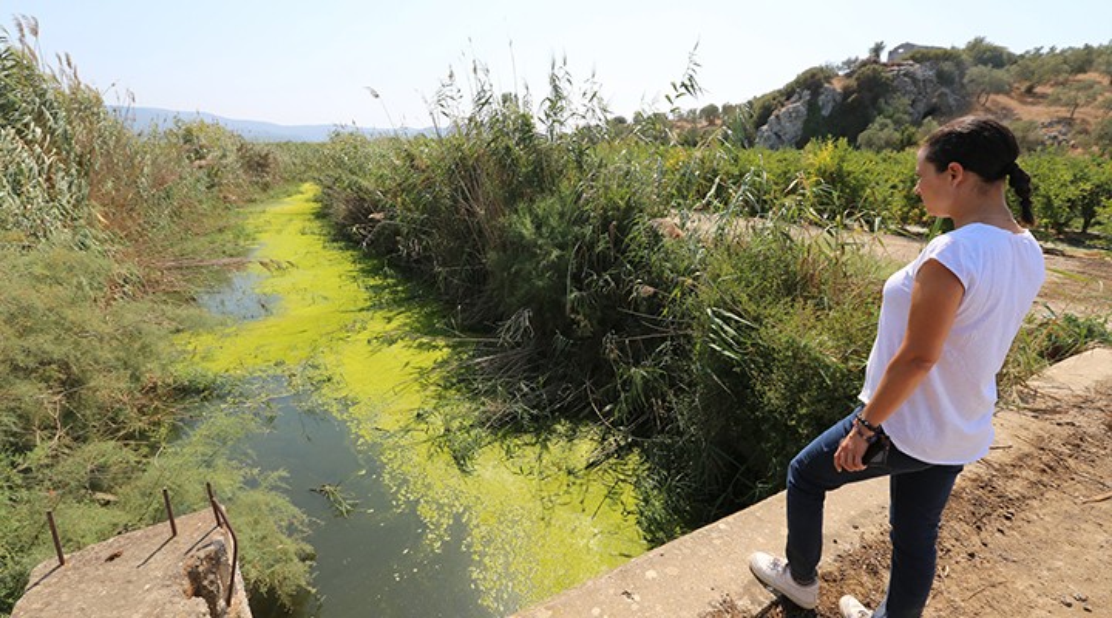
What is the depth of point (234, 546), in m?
1.49
